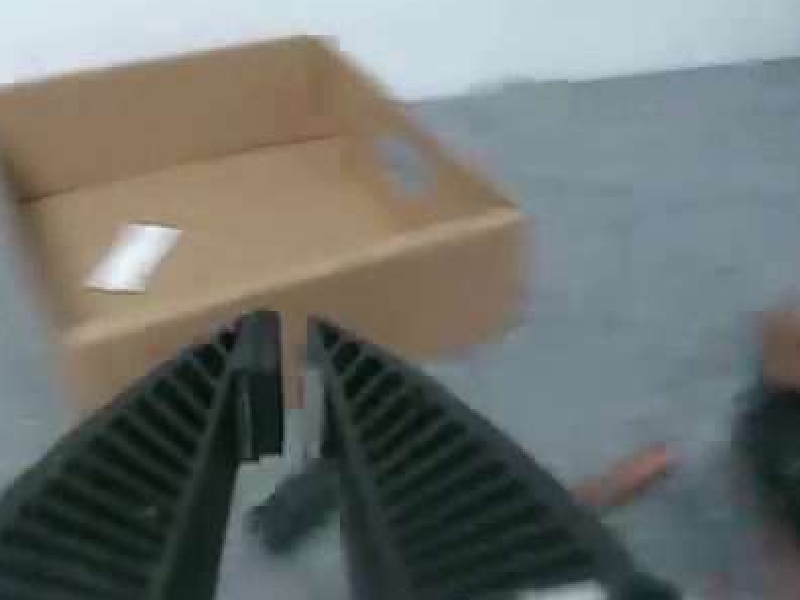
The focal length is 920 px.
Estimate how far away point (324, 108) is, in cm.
51.0
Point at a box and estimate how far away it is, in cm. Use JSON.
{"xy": [361, 291], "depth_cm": 34.5}
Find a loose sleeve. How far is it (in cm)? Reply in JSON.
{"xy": [292, 509], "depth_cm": 31.1}
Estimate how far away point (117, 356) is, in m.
0.302
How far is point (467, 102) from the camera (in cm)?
59.0
